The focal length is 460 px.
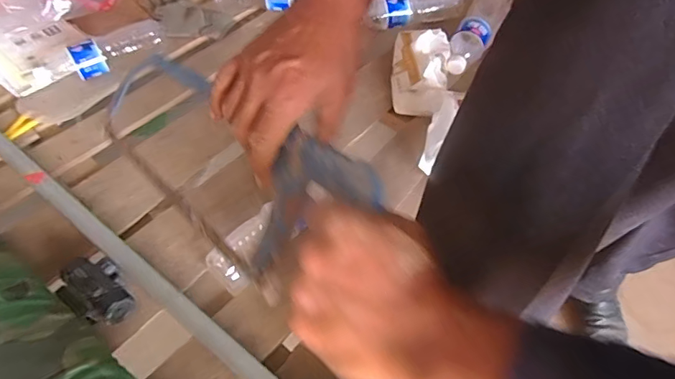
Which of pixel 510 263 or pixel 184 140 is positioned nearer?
pixel 510 263

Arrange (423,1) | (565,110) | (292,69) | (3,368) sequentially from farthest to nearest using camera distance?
(423,1), (3,368), (292,69), (565,110)

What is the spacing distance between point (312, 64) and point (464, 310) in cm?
20.6

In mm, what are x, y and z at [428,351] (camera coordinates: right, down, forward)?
(48, 86, 243)

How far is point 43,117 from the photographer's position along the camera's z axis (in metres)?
0.815

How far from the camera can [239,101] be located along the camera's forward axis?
14.37 inches

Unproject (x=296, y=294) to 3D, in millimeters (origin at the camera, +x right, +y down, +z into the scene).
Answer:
(-24, 62, 271)

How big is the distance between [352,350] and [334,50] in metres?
0.218

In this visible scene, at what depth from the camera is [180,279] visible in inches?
24.62

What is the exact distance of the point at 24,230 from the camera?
68.6 cm

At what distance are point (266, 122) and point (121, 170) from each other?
0.485 meters

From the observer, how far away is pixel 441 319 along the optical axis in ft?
0.799

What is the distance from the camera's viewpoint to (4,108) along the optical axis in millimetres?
835

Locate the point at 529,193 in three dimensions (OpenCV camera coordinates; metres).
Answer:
(0.106, 0.002, 0.253)

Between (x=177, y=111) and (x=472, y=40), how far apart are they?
0.579 m

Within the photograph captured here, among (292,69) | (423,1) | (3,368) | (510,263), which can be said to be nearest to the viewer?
(510,263)

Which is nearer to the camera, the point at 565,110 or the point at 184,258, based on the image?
the point at 565,110

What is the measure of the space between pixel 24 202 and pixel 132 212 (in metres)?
0.179

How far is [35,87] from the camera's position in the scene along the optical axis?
854mm

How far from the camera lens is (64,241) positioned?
2.236 ft

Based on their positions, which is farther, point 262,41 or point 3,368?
point 3,368

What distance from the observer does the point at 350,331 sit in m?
0.261

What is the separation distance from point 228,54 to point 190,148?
0.290m
